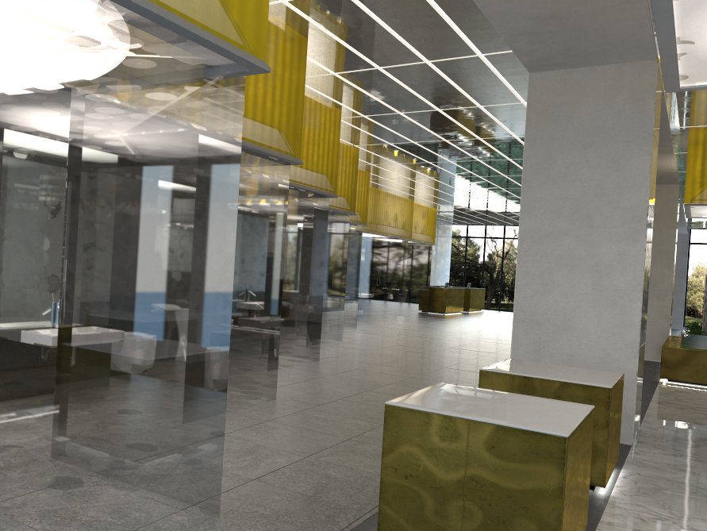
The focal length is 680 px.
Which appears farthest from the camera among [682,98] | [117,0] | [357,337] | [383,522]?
[357,337]

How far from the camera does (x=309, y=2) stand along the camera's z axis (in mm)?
9680

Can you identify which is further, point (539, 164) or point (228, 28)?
point (539, 164)

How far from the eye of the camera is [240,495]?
6.33 meters

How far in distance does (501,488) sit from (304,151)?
10409 millimetres

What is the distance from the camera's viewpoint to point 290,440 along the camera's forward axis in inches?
340

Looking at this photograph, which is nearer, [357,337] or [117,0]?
[117,0]

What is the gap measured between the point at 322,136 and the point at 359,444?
331 inches

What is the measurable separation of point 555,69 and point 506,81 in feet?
9.55

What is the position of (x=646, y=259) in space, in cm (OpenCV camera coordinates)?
(397, -9, 1098)

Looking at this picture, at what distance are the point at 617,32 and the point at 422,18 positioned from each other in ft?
8.07

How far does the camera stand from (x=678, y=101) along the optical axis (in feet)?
50.6

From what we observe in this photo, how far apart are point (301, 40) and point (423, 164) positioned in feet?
44.9

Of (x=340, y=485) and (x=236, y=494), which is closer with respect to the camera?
(x=236, y=494)

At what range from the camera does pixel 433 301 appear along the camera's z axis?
41.3m

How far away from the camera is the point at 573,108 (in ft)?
36.6

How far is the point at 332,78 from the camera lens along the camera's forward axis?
1362 centimetres

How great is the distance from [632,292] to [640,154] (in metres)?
1.93

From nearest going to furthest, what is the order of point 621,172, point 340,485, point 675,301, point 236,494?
point 236,494 → point 340,485 → point 621,172 → point 675,301

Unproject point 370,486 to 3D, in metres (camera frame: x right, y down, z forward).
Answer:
(0.14, 2.26, 7.21)

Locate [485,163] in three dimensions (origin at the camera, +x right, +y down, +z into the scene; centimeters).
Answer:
(406, -330, 2373)

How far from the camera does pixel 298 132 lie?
11.1m

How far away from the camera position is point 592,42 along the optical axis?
1000cm
